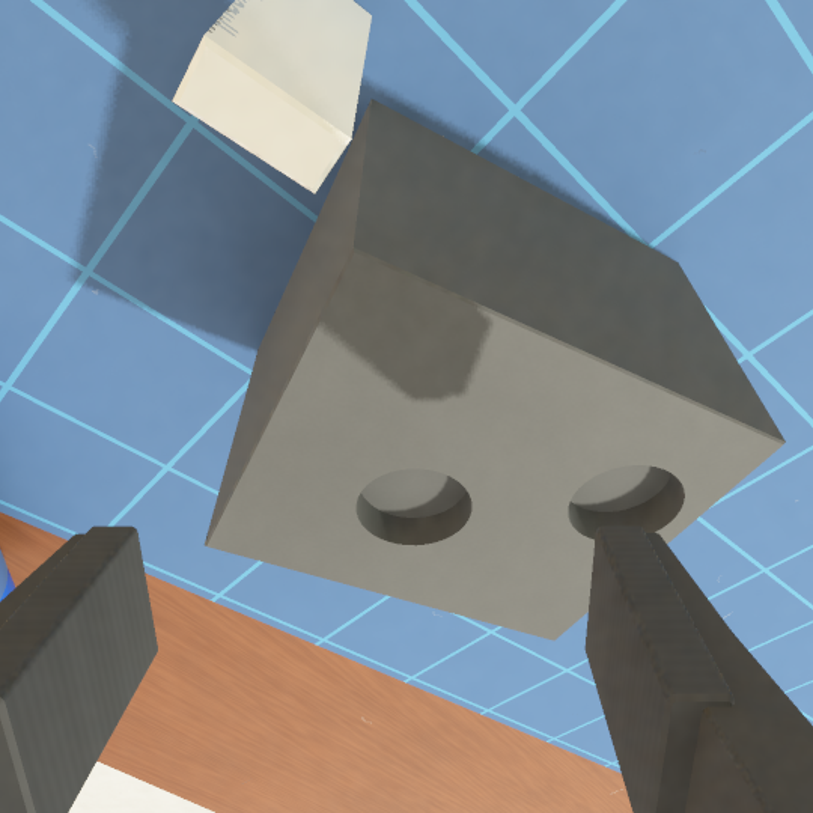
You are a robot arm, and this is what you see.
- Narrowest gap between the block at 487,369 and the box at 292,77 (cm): 1.1 centimeters
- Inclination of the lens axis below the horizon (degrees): 49°
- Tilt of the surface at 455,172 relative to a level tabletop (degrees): 90°
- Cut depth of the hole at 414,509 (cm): 0.8 centimeters
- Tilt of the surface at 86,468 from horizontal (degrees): 0°
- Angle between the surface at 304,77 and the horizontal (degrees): 90°
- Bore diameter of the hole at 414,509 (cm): 2.5 centimeters
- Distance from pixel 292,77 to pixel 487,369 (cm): 5.6 centimeters
